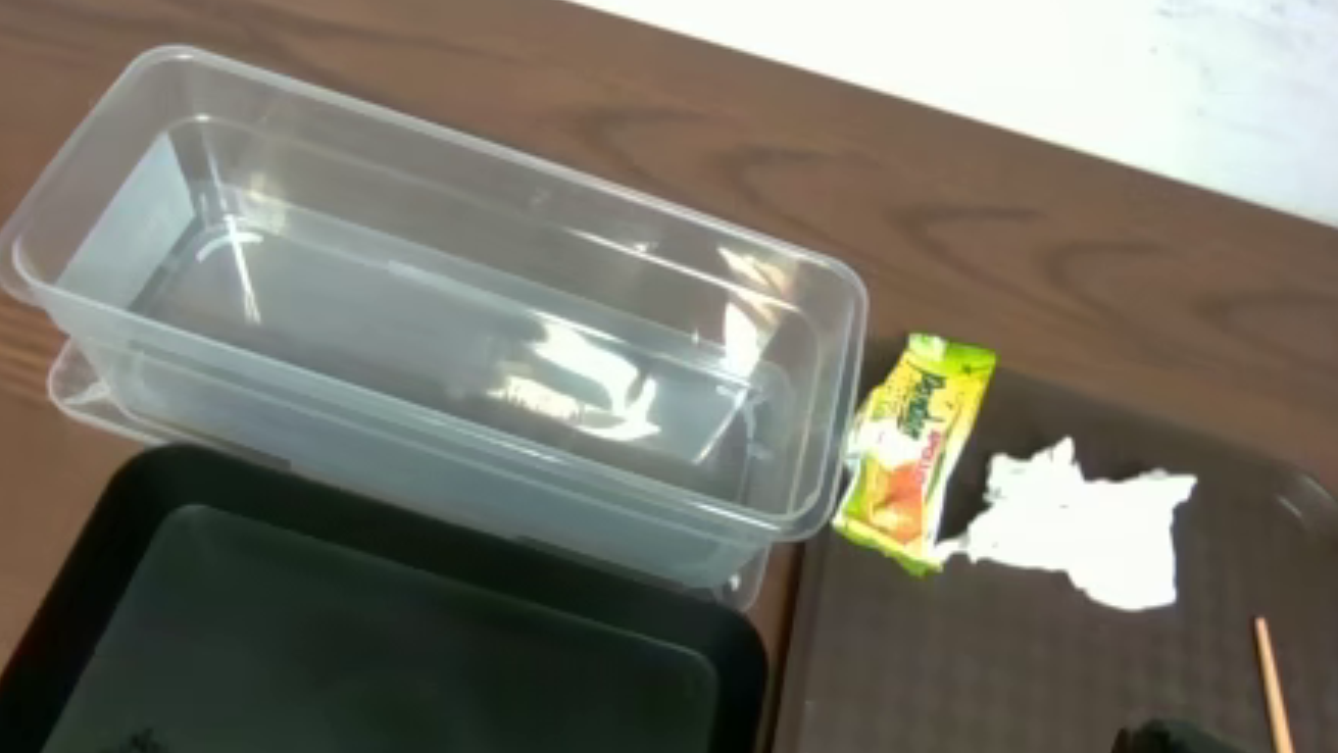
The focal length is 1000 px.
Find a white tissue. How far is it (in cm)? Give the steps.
Location: (1067, 524)
Opposite edges: (987, 491), (1171, 547)
Span in the image = √((1171 - 987)² + (547 - 491)²) = 192 px
Physical span ≈ 9.2 cm
Depth = focal length · physical span / span in the image = 1000 · 9.2 / 192 = 47.9 cm
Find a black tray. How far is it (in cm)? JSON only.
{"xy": [454, 711], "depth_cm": 40.2}
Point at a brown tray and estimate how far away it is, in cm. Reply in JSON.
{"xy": [972, 681], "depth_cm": 45.4}
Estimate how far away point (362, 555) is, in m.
0.424
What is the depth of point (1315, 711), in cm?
48.2
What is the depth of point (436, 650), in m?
0.413
